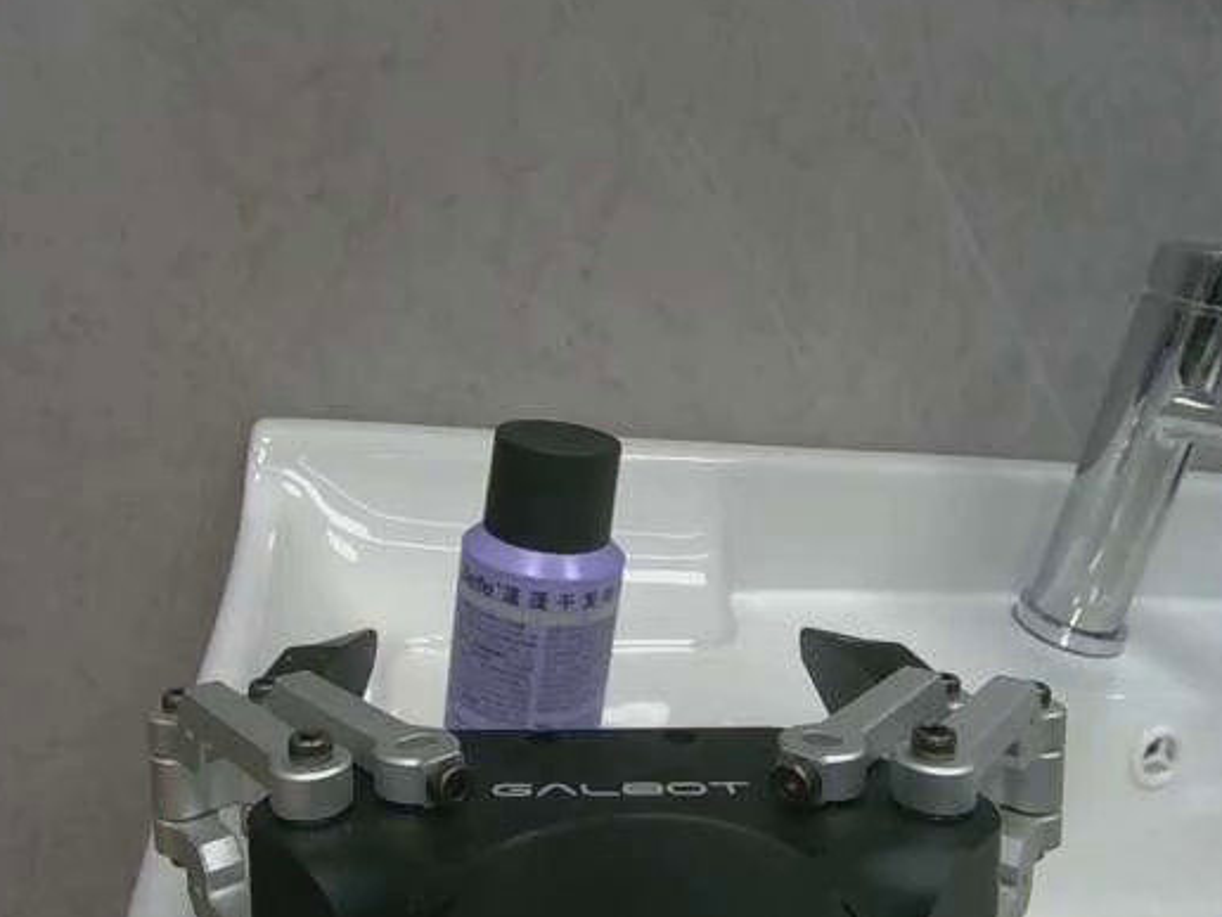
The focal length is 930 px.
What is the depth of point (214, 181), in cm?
37.8
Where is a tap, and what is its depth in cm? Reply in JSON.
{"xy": [1161, 411], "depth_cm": 39.9}
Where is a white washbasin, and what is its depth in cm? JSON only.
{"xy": [1166, 894], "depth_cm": 40.8}
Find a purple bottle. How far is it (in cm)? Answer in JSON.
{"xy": [541, 565], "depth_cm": 23.4}
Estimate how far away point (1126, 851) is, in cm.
40.3
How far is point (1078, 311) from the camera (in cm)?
47.8
